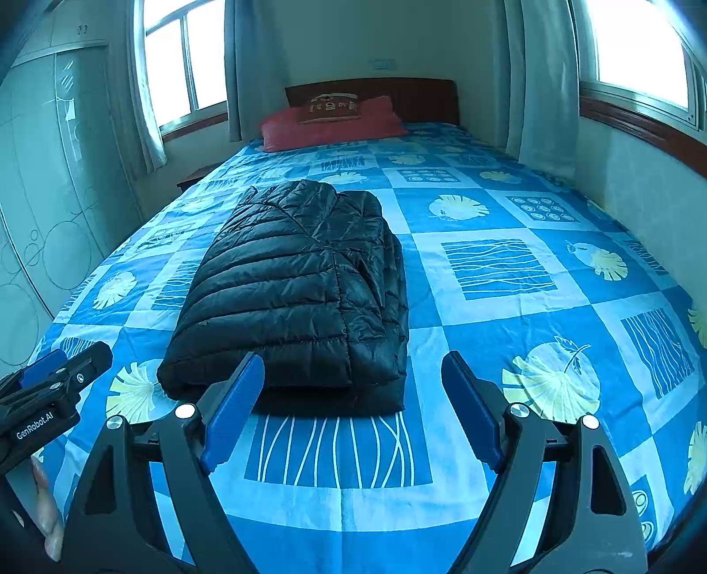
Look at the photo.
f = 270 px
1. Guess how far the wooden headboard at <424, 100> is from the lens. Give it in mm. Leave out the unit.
1468
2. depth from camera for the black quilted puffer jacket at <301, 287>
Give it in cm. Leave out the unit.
23
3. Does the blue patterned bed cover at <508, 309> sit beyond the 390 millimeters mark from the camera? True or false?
false
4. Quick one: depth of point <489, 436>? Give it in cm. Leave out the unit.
7
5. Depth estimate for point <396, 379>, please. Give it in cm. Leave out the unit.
22
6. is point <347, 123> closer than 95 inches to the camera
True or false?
true
